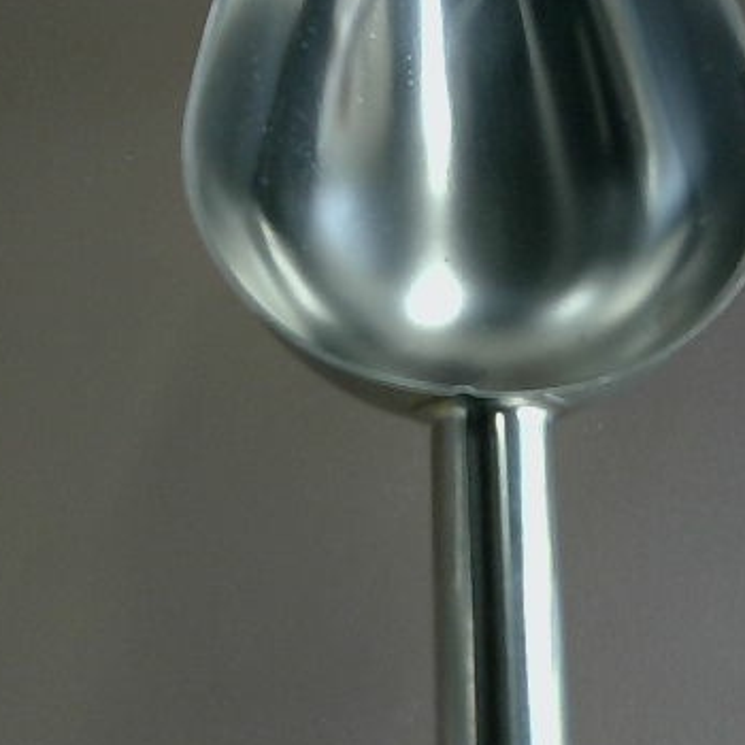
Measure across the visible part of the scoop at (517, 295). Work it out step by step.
True size ≈ 8.9 cm
Opposite edges: (243, 295), (731, 295)
Size in pixels = 731 − 243 = 488 px
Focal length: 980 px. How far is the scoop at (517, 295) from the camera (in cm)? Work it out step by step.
Distance from the camera = focal length × true size ÷ size in pixels = 980 × 8.9 ÷ 488 = 17.9 cm
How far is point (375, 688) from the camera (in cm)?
31.5
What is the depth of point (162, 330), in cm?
34.1
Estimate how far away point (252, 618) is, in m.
0.32
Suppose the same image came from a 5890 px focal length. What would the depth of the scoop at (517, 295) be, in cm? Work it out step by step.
Distance from the camera = focal length × true size ÷ size in pixels = 5890 × 8.9 ÷ 488 = 107.4 cm
